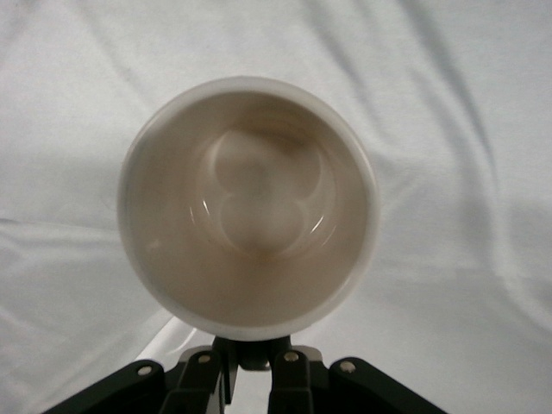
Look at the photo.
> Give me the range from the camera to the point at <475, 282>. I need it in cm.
approx. 30 cm
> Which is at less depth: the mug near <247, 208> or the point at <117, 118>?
the mug near <247, 208>
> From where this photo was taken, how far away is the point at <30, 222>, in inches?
approx. 12 in
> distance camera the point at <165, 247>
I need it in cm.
approx. 15 cm
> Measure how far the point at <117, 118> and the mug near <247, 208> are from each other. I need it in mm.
approx. 177 mm
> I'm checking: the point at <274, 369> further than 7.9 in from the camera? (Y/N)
N
